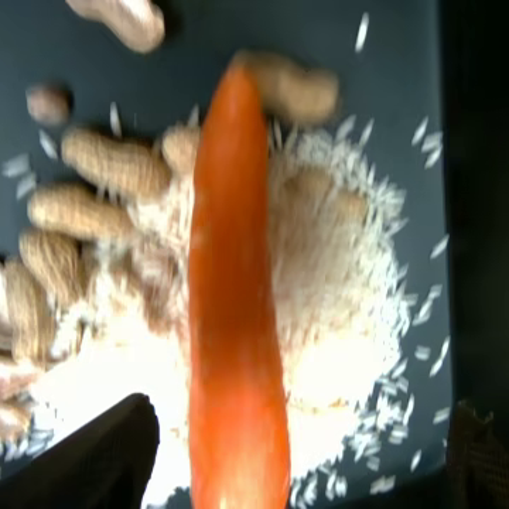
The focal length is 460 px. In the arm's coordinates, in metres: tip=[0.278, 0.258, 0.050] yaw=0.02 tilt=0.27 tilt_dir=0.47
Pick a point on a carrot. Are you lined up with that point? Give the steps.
Carrot: at (238, 400)
Where the gripper would land: (259, 308)
Error right in the image ≈ -0.011 m
Error up in the image ≈ -0.007 m
Image right, in the arm's axes = (cos(yaw), sin(yaw)) = (cos(0.02), sin(0.02)) = (1.000, 0.020)
Image up, in the arm's axes = (-sin(yaw), cos(yaw)) = (-0.020, 1.000)
Move = error right × image right + error up × image up = -0.011 × (1.000, 0.020) + (-0.007) × (-0.020, 1.000) = (-0.011, -0.007) m
Goal = tip + move = (0.278, 0.258) + (-0.011, -0.007) = (0.267, 0.251) m
Distance to move = √((-0.011)² + (-0.007)²) = 0.013 m
Lined up (within 0.02 m)? 0.013 < 0.02, so yes
